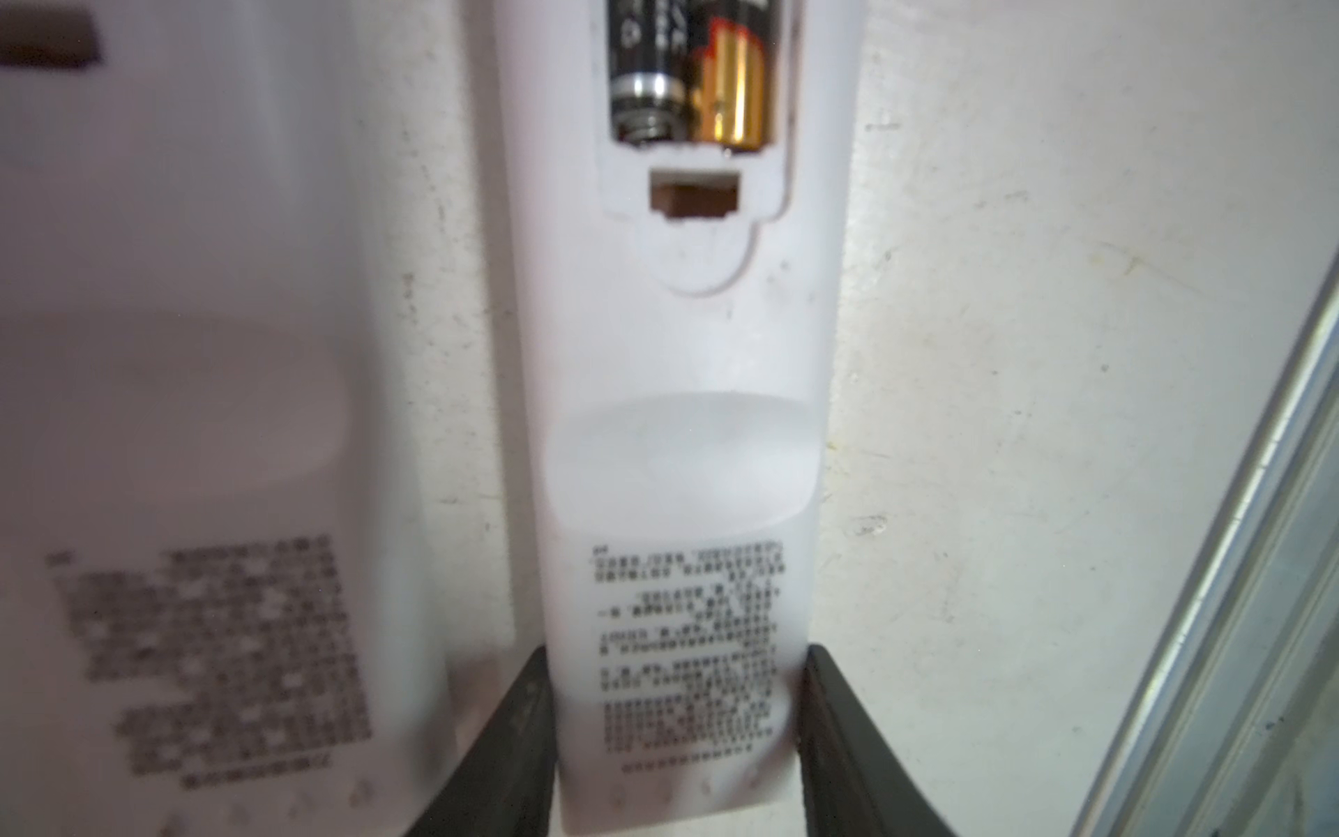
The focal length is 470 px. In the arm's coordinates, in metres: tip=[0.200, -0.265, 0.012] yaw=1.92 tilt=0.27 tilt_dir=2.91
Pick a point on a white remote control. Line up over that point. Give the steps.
White remote control: at (681, 325)
Spot straight below the gripper: (670, 682)
Offset right in the image ≈ 0.000 m
Offset up in the image ≈ 0.067 m
Image right, in the arm's axes = (cos(yaw), sin(yaw)) = (cos(1.92), sin(1.92)) = (-0.342, 0.940)
Image up, in the arm's axes = (-sin(yaw), cos(yaw)) = (-0.940, -0.342)
Move = offset right × image right + offset up × image up = 0.000 × (-0.342, 0.940) + 0.067 × (-0.940, -0.342) = (-0.063, -0.023) m
New position = tip + move = (0.200, -0.265) + (-0.063, -0.023) = (0.137, -0.288) m
Length of the move = √((-0.063)² + (-0.023)²) = 0.067 m
Lined up before the move (within 0.02 m)? 0.067 ≥ 0.02, so no
